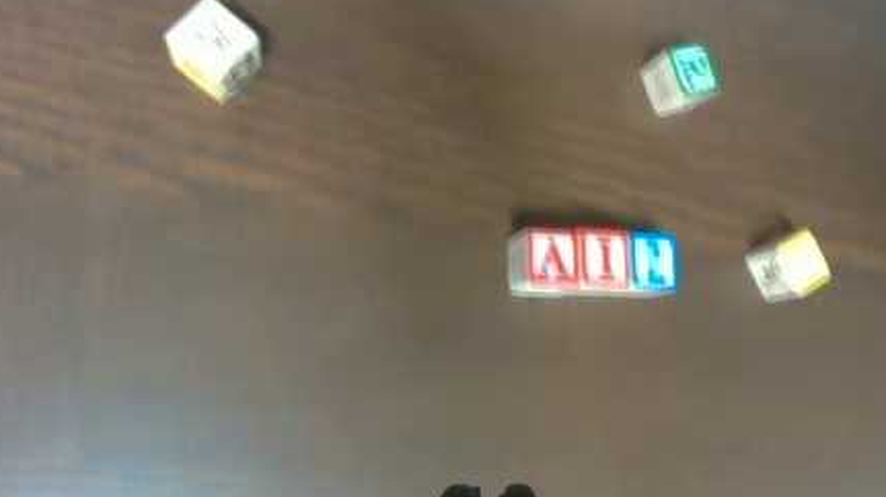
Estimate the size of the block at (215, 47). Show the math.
Physical size ~ 3.7 cm
Edge pixels: (187, 76), (241, 22)
Size in pixels = sqrt((241 - 187)**2 + (76 - 22)**2) = 76 px
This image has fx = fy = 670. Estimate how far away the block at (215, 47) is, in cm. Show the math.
Distance from the camera = focal length * physical size / size in pixels = 670 * 3.7 / 76 = 32.6 cm
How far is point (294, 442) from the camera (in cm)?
32.8
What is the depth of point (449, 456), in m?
0.351
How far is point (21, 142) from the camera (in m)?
0.308
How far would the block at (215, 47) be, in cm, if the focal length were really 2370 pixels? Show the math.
Distance from the camera = focal length * physical size / size in pixels = 2370 * 3.7 / 76 = 115.4 cm
